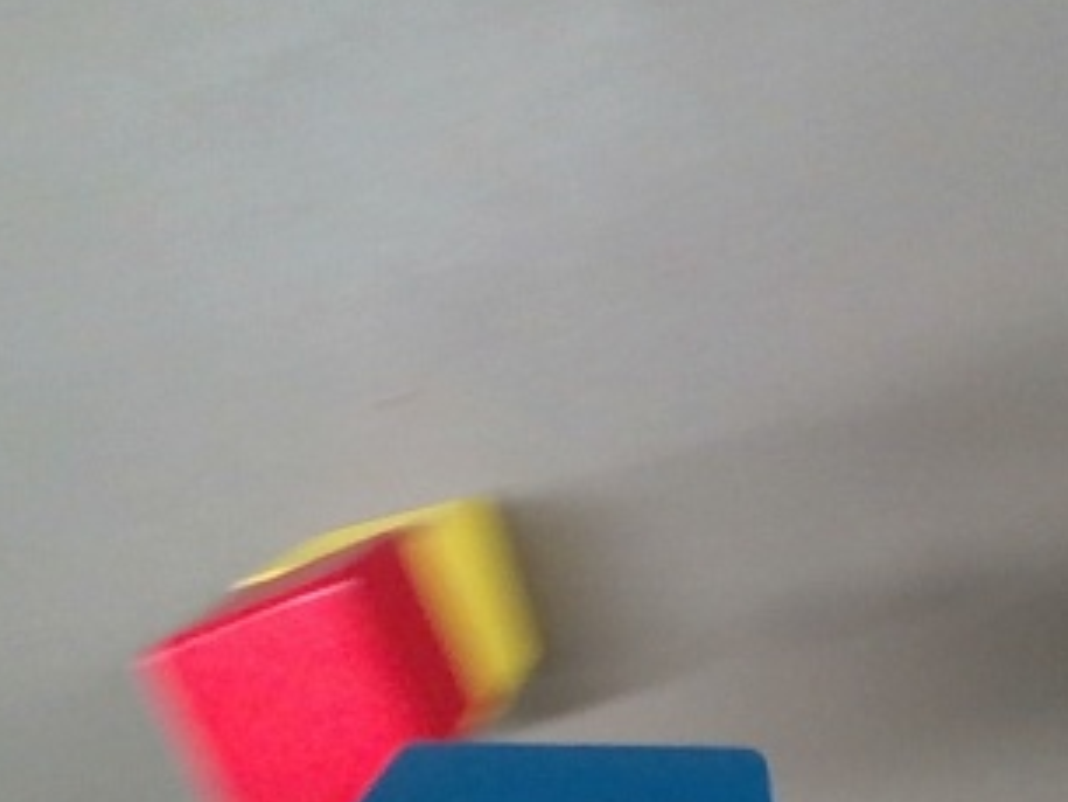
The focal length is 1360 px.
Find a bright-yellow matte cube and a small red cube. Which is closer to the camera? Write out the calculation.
Bright-yellow matte cube: pixel (456, 537), depth ≈ 35.3 cm
Small red cube: pixel (295, 691), depth ≈ 28.0 cm
Depths: 28.0 < 35.3
Closer: small red cube
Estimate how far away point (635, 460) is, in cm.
36.7
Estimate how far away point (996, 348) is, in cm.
34.8
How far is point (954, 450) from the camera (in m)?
0.355
